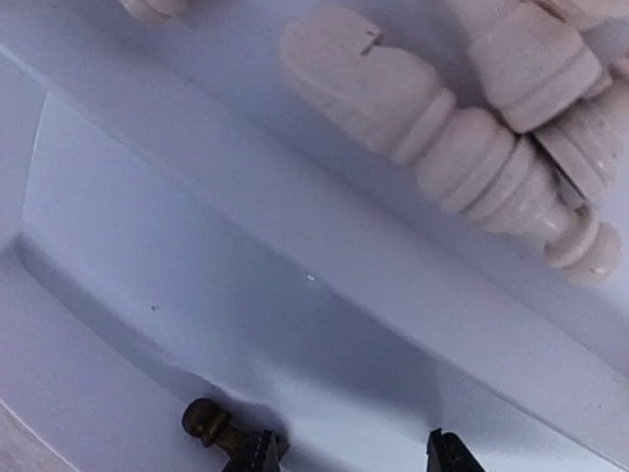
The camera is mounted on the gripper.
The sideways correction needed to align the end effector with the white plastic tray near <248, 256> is 2.1 centimeters to the left.
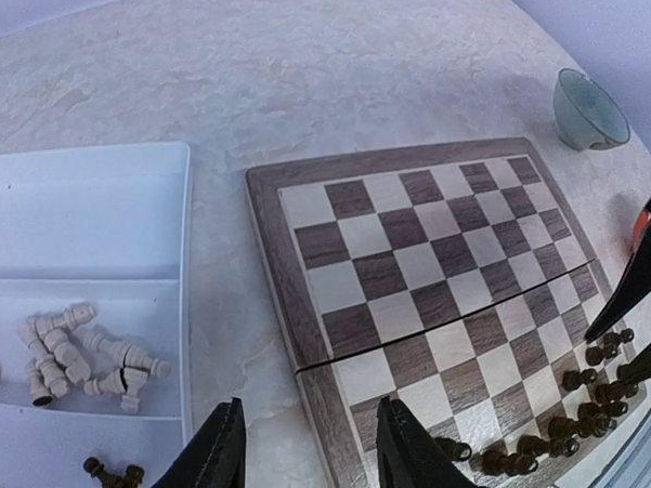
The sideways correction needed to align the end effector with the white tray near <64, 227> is 18.3 centimeters to the left.
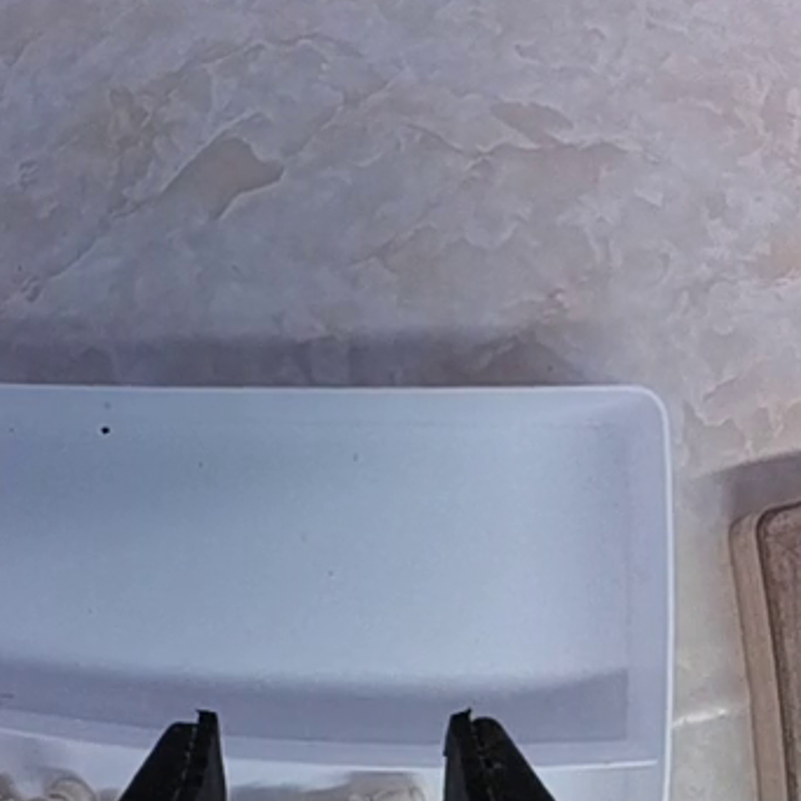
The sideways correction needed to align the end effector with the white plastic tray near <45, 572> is 9.0 centimeters to the left.
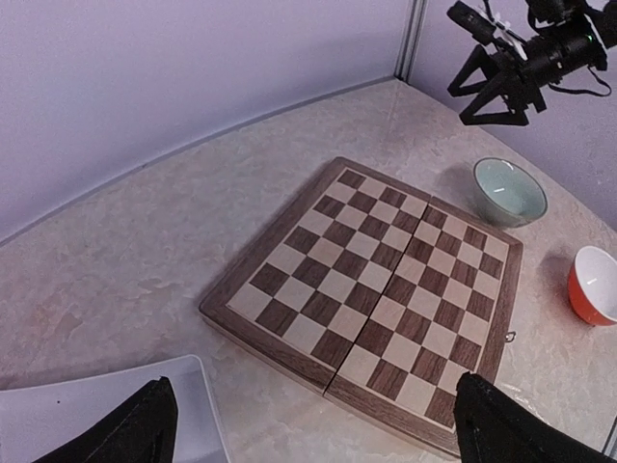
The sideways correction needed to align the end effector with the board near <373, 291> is 6.4 centimeters to the right.
